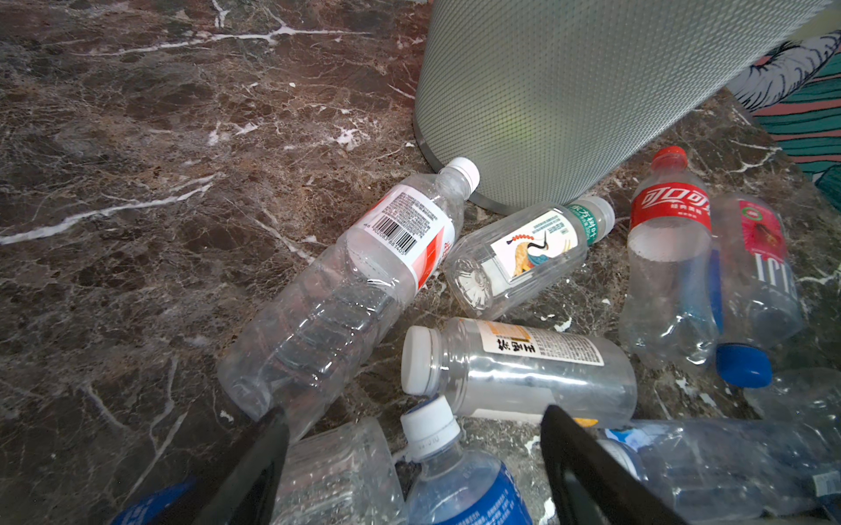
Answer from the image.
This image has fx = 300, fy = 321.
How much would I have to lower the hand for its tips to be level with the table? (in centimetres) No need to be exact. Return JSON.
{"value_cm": 12}
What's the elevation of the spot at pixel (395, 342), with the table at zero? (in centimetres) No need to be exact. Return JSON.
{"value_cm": 0}
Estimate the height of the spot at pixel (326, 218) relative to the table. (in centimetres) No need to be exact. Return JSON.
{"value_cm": 0}
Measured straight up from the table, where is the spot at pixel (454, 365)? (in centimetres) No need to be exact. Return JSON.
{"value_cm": 5}
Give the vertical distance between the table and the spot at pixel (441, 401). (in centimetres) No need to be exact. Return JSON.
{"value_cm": 4}
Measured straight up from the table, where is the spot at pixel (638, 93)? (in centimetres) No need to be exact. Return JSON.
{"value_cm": 14}
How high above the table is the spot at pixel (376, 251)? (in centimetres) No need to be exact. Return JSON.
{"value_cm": 6}
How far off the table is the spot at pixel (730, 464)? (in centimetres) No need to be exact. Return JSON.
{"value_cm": 5}
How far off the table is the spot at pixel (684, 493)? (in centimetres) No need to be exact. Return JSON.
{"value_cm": 5}
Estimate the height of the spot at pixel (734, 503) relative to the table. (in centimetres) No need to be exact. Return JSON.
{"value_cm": 5}
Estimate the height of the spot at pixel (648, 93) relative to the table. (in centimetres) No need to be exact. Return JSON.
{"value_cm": 14}
